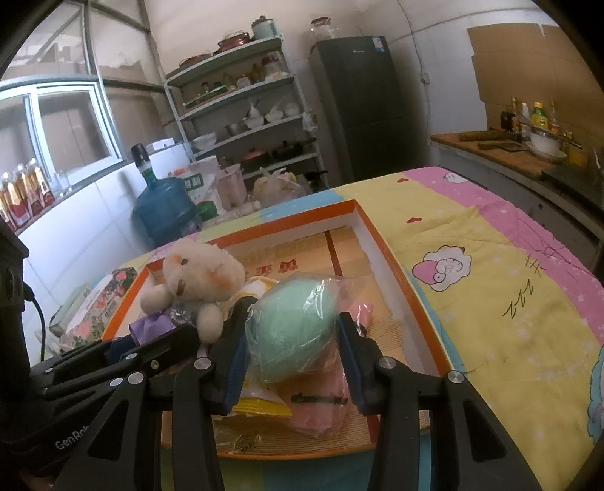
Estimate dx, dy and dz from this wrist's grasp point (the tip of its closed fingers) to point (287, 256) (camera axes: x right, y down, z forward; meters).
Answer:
(-0.011, -0.038, 0.119)

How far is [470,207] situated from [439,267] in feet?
0.402

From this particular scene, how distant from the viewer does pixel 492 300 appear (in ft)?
0.415

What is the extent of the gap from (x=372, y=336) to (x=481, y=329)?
80 millimetres

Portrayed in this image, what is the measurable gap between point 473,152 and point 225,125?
191.5 cm

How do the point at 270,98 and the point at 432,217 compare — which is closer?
the point at 432,217

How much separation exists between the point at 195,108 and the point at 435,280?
1942 millimetres

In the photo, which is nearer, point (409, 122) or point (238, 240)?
point (238, 240)

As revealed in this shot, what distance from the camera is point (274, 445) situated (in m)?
0.101

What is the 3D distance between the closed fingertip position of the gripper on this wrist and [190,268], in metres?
0.076

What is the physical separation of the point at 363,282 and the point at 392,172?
5.977 ft

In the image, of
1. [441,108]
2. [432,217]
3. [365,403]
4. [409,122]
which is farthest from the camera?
[409,122]

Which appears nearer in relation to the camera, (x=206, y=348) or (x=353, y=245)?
(x=206, y=348)

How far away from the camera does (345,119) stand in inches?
56.80

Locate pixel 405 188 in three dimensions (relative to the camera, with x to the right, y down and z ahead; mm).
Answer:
(163, -105, 313)

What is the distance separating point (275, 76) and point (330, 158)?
88.1 centimetres

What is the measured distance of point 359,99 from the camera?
134.6cm

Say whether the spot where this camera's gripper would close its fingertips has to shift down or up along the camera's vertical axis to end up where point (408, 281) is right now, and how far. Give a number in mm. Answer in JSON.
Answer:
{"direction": "up", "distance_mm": 22}

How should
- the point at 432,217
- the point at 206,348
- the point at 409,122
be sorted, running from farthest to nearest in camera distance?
the point at 409,122, the point at 432,217, the point at 206,348

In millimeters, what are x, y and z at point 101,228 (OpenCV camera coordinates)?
(-730, -113, 635)

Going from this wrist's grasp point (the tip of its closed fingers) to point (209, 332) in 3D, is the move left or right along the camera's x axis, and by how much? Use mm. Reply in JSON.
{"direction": "left", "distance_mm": 55}

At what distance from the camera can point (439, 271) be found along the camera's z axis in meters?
0.169

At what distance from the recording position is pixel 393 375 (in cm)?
6.8

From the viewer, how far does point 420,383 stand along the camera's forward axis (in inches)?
2.63

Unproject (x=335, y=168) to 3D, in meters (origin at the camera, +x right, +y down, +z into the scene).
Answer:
(0.344, -0.812, 1.978)

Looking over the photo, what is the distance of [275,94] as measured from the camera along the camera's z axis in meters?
1.644

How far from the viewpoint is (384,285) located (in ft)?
0.570
